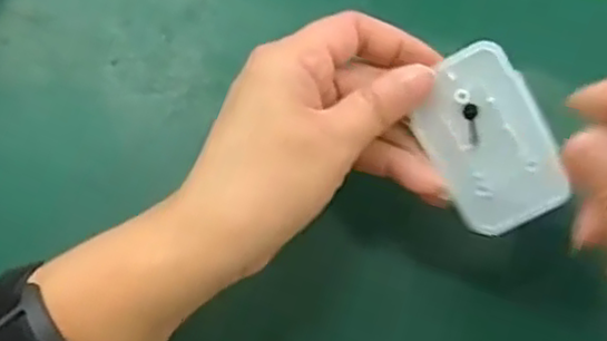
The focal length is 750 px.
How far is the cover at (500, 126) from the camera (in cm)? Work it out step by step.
Opposite edges: (443, 60), (529, 222)
Real span ≈ 7.2 cm
Apparent span = √((529 - 443)² + (222 - 60)²) = 183 px
Depth = focal length · real span / apparent span = 750 · 7.2 / 183 = 29.5 cm
